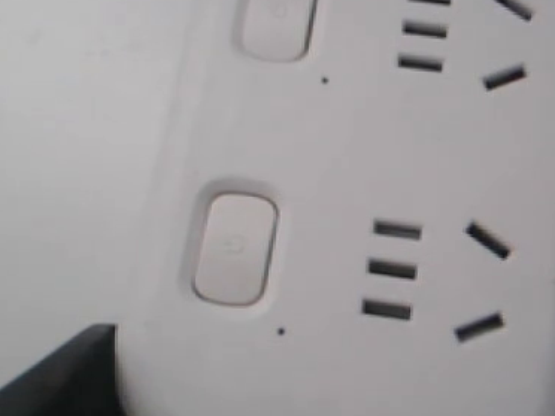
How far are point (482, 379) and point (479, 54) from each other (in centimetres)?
5.3

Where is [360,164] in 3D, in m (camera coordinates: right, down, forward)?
(0.013, -0.007, 0.117)

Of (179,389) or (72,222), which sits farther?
(72,222)

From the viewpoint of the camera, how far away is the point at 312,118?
120 mm

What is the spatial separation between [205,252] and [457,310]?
3.9cm

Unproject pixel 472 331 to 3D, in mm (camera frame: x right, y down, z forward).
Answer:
(29, 18, 108)

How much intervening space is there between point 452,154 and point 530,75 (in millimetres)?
19

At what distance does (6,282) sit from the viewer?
148mm

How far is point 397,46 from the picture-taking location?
12.2 centimetres

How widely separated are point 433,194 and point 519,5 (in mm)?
38

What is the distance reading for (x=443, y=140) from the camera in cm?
11.7

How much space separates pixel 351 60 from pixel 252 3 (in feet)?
0.066

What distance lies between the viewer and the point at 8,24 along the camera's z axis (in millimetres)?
163

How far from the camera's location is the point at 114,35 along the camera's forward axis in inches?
6.33

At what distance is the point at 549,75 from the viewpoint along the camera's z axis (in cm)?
11.9

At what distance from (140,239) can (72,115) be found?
5.0cm

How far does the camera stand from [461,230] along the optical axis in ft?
0.368

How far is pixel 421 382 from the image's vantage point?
106 mm

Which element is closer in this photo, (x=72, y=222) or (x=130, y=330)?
(x=130, y=330)

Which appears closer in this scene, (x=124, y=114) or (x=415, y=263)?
(x=415, y=263)

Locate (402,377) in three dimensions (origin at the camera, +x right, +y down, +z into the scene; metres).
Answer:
(0.018, 0.025, 0.106)
